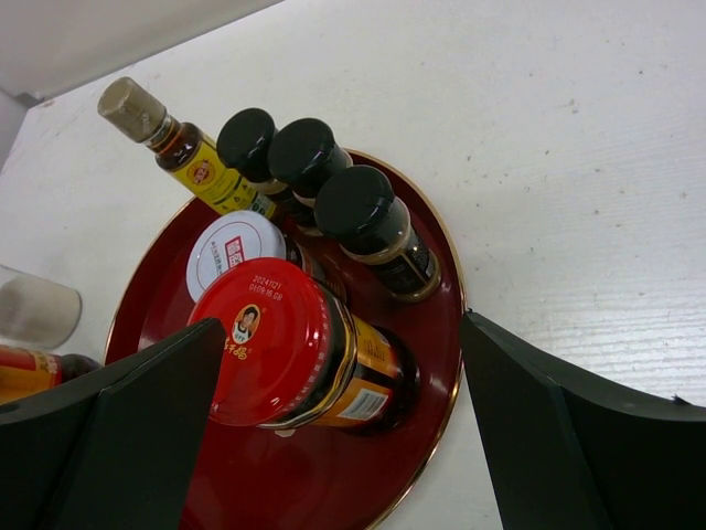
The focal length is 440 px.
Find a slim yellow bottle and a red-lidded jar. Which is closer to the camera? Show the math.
Slim yellow bottle: pixel (184, 151), depth ≈ 27.8 cm
Red-lidded jar: pixel (302, 363), depth ≈ 15.2 cm
Comparison: 15.2 < 27.8
Closer to the camera: red-lidded jar
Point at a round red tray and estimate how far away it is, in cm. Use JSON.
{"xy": [324, 477], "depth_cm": 27.1}
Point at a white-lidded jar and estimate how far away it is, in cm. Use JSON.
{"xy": [241, 236], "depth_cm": 24.2}
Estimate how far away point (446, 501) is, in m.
0.240
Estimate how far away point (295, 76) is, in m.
0.434
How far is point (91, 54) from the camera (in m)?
0.645
